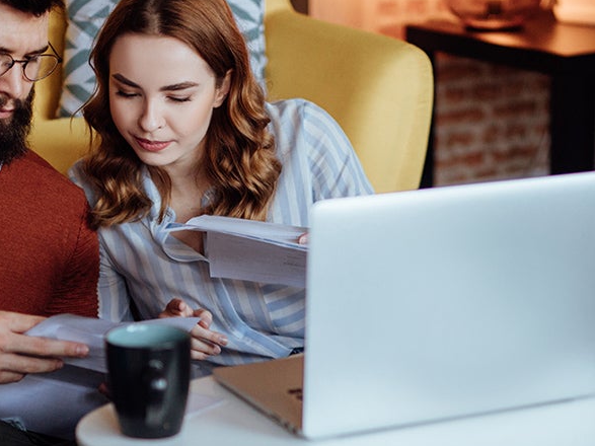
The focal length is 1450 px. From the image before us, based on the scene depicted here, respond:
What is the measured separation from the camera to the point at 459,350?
3.63 ft

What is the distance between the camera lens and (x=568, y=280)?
112 cm

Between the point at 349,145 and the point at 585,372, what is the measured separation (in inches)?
31.4

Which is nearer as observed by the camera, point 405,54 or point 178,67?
point 178,67

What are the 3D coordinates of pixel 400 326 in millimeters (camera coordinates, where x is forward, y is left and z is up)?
(1079, -77, -77)

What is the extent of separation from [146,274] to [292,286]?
225mm

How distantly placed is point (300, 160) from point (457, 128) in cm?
202

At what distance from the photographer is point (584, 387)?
1.18m

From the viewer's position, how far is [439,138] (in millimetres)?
3788

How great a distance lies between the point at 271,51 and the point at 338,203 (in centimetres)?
198

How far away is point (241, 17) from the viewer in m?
2.84

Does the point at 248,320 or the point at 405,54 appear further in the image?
the point at 405,54

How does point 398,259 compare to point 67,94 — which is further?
point 67,94

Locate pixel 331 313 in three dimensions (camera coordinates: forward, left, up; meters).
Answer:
(1.05, -0.03, -0.07)

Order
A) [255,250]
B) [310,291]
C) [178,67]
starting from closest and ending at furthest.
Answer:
[310,291], [255,250], [178,67]

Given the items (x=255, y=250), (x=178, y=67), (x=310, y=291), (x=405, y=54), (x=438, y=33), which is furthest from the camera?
(x=438, y=33)

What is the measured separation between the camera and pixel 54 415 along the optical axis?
1553 mm

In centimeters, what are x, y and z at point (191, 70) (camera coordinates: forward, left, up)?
(169, 12, 18)

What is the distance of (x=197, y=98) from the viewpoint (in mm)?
1695

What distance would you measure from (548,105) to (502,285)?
2995 millimetres

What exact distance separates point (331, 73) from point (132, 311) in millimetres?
1047

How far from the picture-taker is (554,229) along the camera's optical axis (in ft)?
3.58

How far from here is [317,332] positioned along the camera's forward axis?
1055mm
